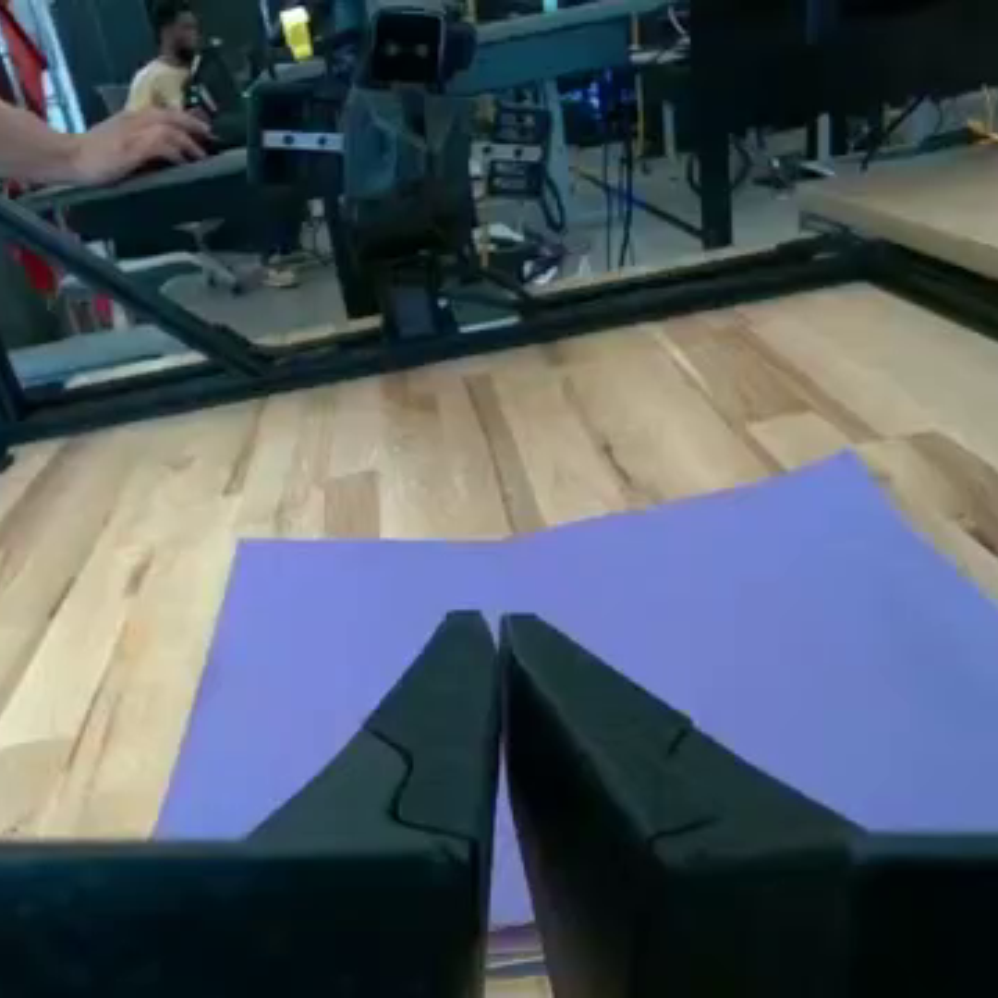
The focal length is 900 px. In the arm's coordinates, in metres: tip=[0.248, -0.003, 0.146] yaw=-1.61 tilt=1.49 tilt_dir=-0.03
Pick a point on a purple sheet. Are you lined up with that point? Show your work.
Purple sheet: at (766, 597)
Going straight down, the gripper lands: below the image
Error right in the image ≈ 0.107 m
Error up in the image ≈ 0.228 m
Image right, in the arm's axes = (cos(yaw), sin(yaw)) = (cos(-1.61), sin(-1.61)) = (-0.039, -0.999)
Image up, in the arm's axes = (-sin(yaw), cos(yaw)) = (0.999, -0.039)
Move = error right × image right + error up × image up = 0.107 × (-0.039, -0.999) + 0.228 × (0.999, -0.039) = (0.224, -0.116) m
New position = tip + move = (0.248, -0.003) + (0.224, -0.116) = (0.472, -0.119) m
Distance to move = √(0.224² + (-0.116)²) = 0.252 m
Lined up (within 0.02 m)? 0.252 ≥ 0.02, so no
